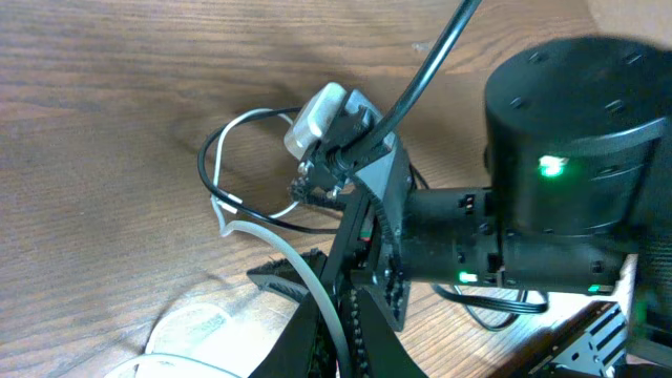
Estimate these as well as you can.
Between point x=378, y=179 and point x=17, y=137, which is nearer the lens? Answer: point x=378, y=179
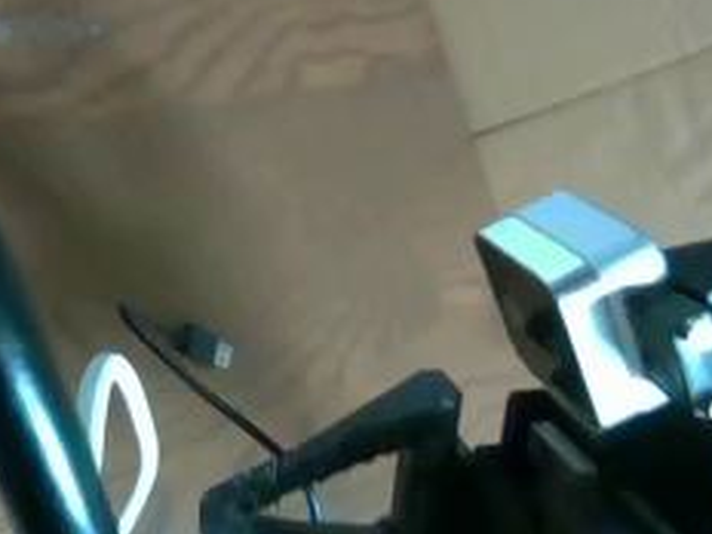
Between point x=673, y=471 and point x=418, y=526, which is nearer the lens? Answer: point x=673, y=471
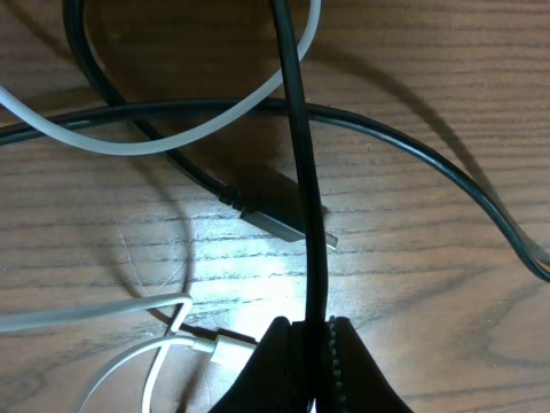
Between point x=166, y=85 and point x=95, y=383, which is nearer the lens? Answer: point x=166, y=85
